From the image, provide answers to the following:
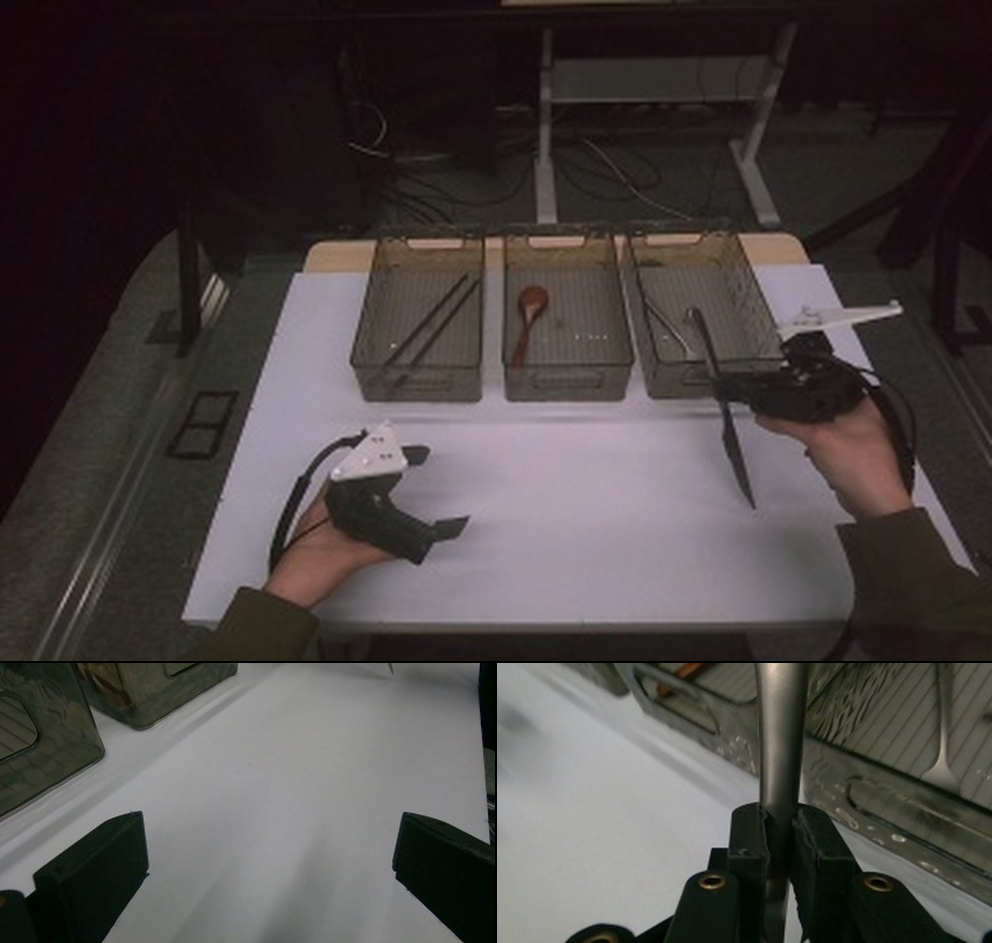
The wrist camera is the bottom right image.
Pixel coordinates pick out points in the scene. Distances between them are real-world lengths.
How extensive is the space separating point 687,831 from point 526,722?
0.765 ft

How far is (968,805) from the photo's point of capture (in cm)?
13.1

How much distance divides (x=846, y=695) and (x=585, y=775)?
219 millimetres

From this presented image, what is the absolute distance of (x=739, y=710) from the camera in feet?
0.61

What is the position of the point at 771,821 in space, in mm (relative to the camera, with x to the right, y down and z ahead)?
(7, 5, 86)

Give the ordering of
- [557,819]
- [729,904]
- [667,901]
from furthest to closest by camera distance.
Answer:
[557,819] > [667,901] > [729,904]

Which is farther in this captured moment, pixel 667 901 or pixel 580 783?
pixel 580 783

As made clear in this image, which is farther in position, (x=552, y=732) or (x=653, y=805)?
(x=552, y=732)

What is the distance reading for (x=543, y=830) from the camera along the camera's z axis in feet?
0.86

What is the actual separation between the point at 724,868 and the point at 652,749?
0.22 m

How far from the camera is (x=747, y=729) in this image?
0.652 feet

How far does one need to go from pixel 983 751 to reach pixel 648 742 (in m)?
0.25

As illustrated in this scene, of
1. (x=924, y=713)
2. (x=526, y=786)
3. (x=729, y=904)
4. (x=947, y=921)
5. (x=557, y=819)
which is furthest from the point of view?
(x=526, y=786)

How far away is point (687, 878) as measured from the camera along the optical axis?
218 millimetres

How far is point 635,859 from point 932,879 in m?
0.19

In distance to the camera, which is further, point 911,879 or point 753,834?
point 911,879

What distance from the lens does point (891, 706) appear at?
0.832 feet

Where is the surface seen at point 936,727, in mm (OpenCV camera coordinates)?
(139, -55, 237)

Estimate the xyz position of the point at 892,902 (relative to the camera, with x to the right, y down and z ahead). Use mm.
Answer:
(28, 19, 61)

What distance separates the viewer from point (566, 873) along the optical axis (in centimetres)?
23.8

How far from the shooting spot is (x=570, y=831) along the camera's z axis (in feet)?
0.84

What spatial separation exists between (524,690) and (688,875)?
1.007 ft

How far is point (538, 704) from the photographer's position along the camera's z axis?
346mm
